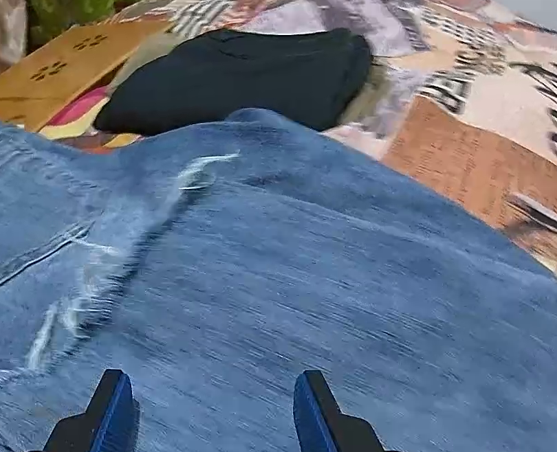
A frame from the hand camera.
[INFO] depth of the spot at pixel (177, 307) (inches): 5.7
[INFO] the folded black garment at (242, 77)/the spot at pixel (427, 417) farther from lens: folded black garment at (242, 77)
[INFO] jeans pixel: (291, 305)
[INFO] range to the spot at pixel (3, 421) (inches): 4.2
